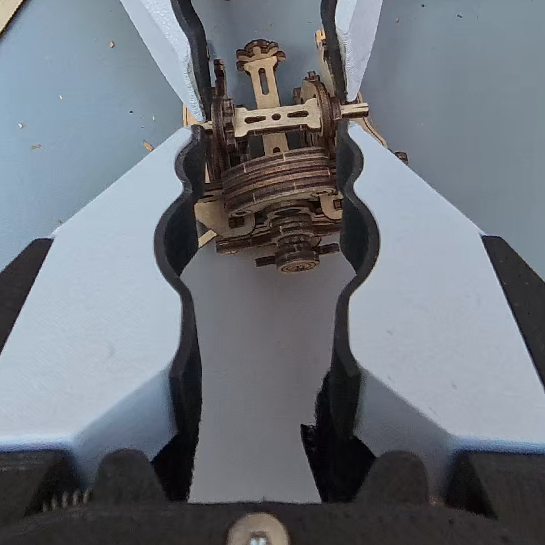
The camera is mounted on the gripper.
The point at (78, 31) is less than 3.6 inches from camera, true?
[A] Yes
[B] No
B

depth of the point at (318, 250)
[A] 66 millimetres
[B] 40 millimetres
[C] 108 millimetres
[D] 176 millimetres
D

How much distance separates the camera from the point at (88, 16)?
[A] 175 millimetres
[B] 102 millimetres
A

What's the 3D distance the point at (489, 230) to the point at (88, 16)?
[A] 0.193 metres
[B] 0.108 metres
A

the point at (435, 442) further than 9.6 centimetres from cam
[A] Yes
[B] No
B

